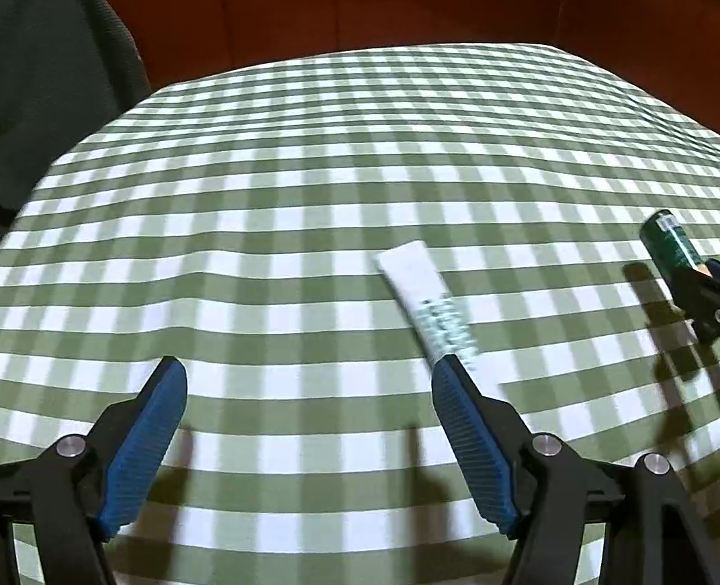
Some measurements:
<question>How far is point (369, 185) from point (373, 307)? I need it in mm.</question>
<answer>Approximately 73 millimeters.</answer>
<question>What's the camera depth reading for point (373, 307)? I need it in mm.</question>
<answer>Approximately 172 millimeters.</answer>
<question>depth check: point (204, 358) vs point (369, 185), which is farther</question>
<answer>Point (369, 185).</answer>
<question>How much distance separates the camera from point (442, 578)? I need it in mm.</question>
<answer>Approximately 110 millimeters.</answer>
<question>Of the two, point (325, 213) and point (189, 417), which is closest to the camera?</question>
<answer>Point (189, 417).</answer>
